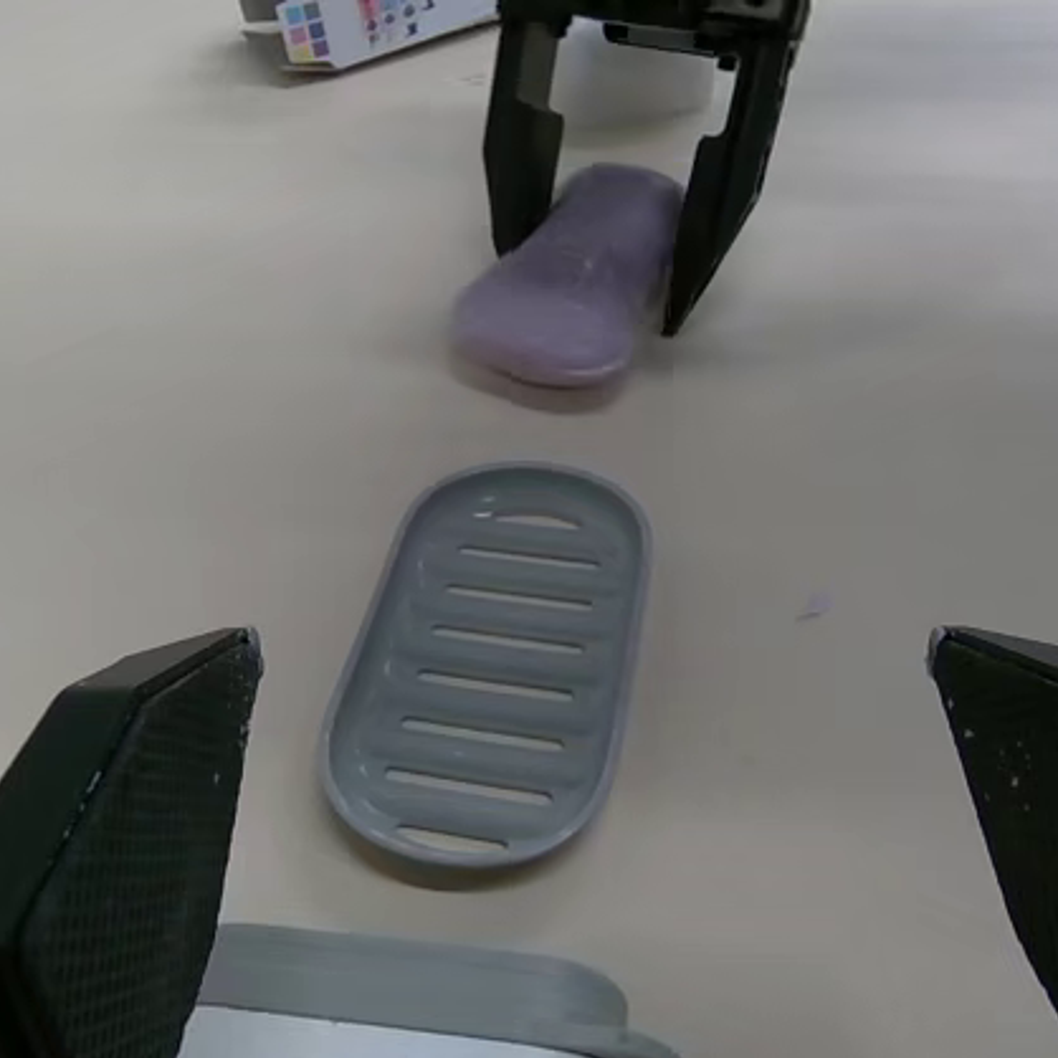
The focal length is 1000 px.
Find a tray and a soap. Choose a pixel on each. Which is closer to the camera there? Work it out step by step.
Tray: pixel (489, 664), depth ≈ 20.2 cm
Soap: pixel (573, 282), depth ≈ 26.4 cm
Compare the depths: 20.2 < 26.4
Closer to the camera: tray
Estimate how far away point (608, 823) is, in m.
0.183
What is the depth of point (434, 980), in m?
0.123
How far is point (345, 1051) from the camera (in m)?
0.117
